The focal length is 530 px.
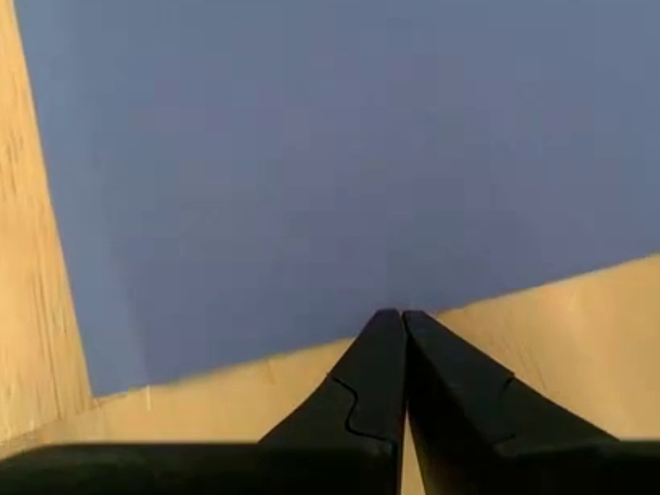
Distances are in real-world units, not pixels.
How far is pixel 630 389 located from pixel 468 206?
50mm

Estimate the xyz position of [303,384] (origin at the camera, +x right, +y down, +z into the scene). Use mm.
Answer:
(-5, 29, 111)

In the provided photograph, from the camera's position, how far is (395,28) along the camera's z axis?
116 millimetres

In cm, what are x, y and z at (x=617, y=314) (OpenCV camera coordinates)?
(6.0, 1.4, 10.7)

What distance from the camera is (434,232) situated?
4.39 inches

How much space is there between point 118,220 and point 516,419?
0.303 feet

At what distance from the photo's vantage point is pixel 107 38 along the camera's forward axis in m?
0.122

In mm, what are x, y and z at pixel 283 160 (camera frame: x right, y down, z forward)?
(-10, -19, 116)

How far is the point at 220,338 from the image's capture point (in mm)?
113

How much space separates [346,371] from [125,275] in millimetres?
63

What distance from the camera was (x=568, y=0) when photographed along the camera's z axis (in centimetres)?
11.4

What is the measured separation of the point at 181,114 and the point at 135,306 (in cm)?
4.3

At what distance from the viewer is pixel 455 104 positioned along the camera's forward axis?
0.114m

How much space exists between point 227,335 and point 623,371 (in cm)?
8.3

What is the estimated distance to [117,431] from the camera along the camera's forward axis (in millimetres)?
113

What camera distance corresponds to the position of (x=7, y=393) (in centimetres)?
11.6

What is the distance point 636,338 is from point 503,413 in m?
0.061

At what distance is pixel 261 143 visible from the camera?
0.116 metres
